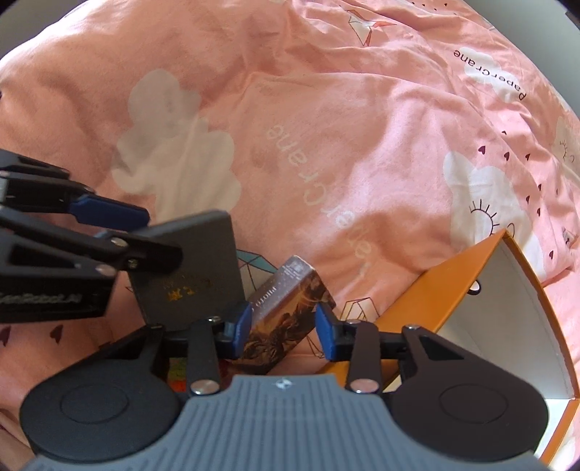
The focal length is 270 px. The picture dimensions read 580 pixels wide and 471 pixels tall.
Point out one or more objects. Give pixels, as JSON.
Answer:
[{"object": "brown patterned box", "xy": [286, 318]}, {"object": "open orange box", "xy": [482, 308]}, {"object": "pink bedspread", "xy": [326, 127]}]

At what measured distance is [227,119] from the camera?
21.7 cm

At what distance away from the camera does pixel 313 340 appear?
20.7 cm

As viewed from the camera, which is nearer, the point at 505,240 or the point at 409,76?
the point at 505,240

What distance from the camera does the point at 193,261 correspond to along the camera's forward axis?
0.507 feet

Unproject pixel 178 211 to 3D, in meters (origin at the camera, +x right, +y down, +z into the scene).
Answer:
(-0.092, -0.026, 0.205)

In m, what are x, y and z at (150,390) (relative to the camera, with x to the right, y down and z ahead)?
(-0.032, 0.035, 0.048)

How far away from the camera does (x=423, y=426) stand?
0.126 ft

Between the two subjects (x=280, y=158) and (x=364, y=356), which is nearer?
(x=364, y=356)

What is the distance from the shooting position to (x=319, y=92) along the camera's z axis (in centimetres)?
23.8

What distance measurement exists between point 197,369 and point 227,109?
22.5cm

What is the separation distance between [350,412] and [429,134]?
29.8 centimetres

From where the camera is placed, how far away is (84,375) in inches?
1.83

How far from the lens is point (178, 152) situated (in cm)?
20.6

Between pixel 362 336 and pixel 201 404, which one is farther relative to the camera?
pixel 362 336

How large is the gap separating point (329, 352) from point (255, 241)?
14.4cm

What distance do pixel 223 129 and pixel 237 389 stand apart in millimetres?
217

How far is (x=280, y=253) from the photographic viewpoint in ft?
0.721
